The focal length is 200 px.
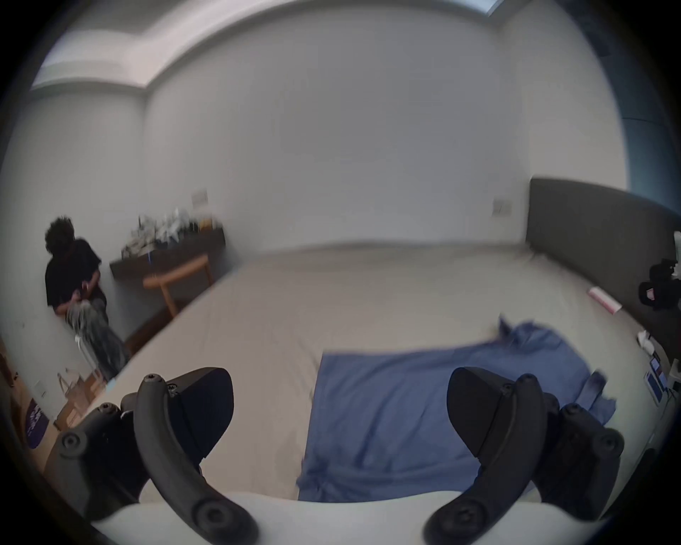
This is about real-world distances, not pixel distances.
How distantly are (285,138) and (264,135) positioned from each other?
0.160 m

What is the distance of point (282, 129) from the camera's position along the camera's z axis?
103.0cm

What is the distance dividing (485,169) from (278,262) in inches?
57.91

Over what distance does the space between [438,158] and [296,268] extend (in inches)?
42.16

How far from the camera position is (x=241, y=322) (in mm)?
622

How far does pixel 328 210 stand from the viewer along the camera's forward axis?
1221 mm

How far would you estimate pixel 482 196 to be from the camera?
3.475 feet

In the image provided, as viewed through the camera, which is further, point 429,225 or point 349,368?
point 429,225

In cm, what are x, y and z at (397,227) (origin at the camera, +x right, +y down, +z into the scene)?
(35.6, -29.1, 121.8)

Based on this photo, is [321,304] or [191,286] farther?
[191,286]

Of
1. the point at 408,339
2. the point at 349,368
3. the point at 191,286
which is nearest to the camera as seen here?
the point at 349,368

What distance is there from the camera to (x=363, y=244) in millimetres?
1281

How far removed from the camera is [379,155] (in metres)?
1.055

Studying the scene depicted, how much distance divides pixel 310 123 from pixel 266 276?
95.6cm

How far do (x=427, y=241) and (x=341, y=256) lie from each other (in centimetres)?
58.1

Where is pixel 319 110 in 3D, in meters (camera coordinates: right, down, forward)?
(-0.129, -0.992, 0.966)

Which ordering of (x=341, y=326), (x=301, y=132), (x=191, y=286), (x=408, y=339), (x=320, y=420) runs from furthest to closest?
(x=191, y=286) > (x=301, y=132) > (x=341, y=326) > (x=408, y=339) > (x=320, y=420)

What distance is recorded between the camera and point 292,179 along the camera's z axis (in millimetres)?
1163

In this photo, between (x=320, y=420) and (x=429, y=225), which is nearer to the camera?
(x=320, y=420)

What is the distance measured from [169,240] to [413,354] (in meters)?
1.384

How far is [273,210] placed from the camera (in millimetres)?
1254

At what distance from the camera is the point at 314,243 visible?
4.319 feet

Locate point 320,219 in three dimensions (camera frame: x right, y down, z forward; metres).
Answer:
(-0.132, -0.346, 1.249)
